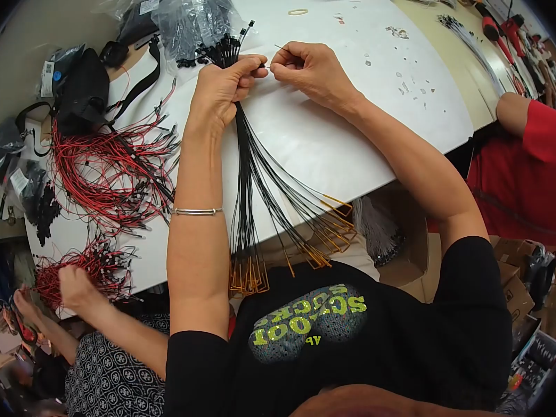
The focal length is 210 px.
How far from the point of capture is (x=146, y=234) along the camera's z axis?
0.957 ft

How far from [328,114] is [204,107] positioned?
16.8cm

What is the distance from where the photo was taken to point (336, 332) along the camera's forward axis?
21.3 cm

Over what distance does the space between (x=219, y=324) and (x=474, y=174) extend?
0.721 m

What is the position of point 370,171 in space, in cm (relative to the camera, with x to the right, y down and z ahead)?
(12.9, -5.1, 27.5)

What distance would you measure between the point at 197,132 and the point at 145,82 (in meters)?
0.191

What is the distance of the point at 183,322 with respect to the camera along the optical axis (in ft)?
0.679

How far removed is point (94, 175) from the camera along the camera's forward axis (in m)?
0.291

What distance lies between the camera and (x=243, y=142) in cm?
27.3

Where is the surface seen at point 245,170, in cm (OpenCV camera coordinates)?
(-4.2, -5.0, 27.7)

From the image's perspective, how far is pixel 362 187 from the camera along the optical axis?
0.904ft

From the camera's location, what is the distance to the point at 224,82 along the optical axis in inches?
8.22

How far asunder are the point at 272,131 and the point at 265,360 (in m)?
0.286

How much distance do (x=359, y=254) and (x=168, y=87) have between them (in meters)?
0.531

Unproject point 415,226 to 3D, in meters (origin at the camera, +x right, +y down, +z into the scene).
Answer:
(0.690, 0.088, 0.915)

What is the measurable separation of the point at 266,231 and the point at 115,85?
0.423 metres

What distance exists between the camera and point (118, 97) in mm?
281

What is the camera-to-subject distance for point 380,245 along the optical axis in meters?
0.953
